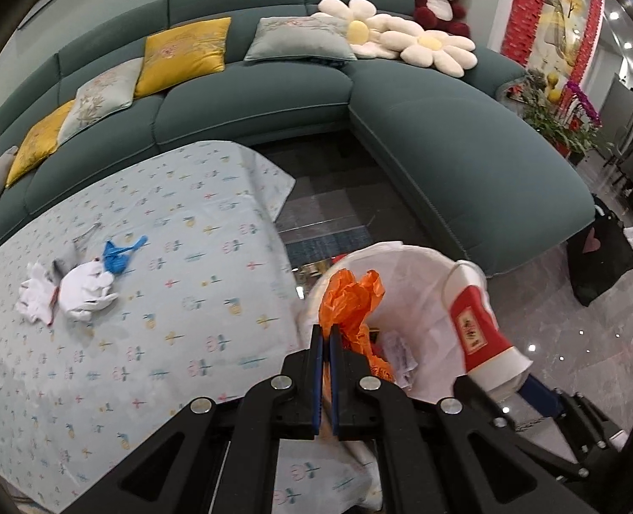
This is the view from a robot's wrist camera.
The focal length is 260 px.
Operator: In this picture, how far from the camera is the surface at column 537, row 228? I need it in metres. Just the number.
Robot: 0.422
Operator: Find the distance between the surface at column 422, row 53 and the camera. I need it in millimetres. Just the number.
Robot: 876
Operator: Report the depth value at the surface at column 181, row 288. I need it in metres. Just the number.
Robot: 0.250
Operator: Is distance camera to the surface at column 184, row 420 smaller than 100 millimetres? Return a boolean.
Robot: true
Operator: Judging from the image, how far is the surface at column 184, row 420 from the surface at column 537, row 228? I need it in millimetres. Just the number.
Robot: 650
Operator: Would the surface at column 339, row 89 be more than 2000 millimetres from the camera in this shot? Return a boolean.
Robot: false
